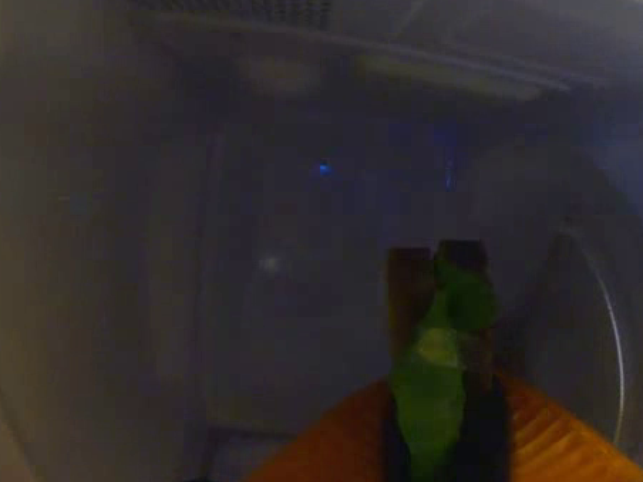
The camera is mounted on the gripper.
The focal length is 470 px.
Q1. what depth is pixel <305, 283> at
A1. Approximately 0.292 m.

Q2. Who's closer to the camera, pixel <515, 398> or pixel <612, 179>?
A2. Pixel <515, 398>.

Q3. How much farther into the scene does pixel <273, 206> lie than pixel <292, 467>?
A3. Approximately 0.190 m.

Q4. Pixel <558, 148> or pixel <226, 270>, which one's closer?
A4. Pixel <558, 148>.

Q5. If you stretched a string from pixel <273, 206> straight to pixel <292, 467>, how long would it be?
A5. Approximately 0.207 m.

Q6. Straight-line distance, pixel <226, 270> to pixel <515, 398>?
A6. Approximately 0.210 m.

